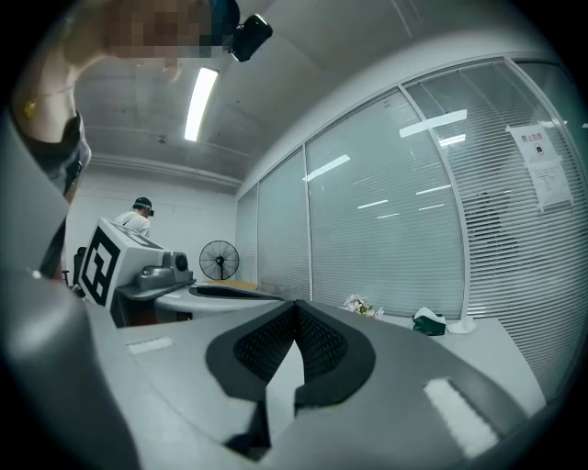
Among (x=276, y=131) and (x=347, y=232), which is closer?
(x=347, y=232)

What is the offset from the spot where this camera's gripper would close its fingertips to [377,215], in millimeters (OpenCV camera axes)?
(517, -172, 694)

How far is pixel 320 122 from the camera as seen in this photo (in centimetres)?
119.0

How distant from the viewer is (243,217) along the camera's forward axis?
2.578 meters

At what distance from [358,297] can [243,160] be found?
10.837ft

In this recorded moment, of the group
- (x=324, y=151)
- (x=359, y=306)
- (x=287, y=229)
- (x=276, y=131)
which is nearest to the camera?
(x=359, y=306)

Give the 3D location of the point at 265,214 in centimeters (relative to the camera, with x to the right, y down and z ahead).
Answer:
(-41.2, -27.1, 186.6)

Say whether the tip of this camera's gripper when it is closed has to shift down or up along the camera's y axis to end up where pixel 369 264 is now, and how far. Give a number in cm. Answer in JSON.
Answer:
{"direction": "down", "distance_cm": 14.3}

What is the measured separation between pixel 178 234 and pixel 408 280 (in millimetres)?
3349

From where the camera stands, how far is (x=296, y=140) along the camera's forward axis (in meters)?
1.460

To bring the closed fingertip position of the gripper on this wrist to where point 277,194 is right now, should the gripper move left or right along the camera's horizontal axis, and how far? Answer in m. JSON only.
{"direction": "left", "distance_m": 0.219}

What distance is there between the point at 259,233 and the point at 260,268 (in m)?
0.502

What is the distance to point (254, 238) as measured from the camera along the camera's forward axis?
2.108 m

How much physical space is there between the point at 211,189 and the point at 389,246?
3.334m

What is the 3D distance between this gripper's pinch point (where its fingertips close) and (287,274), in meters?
1.384

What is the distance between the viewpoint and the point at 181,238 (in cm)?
226.8

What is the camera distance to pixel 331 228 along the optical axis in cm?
106.3

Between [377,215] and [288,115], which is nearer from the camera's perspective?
[377,215]

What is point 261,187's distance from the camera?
2062 mm

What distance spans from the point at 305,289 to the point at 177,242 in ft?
8.535

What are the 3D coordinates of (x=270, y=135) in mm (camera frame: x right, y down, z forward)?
(-421, -1631, 1993)

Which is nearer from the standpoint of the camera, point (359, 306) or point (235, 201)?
point (359, 306)

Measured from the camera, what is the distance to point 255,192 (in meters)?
2.209

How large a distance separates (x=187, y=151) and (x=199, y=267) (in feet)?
7.949

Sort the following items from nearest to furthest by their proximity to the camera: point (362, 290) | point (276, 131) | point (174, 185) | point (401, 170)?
point (401, 170)
point (362, 290)
point (276, 131)
point (174, 185)

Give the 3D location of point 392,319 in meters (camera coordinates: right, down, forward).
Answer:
(0.543, 0.484, 0.615)

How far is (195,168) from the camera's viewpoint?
2.162 m
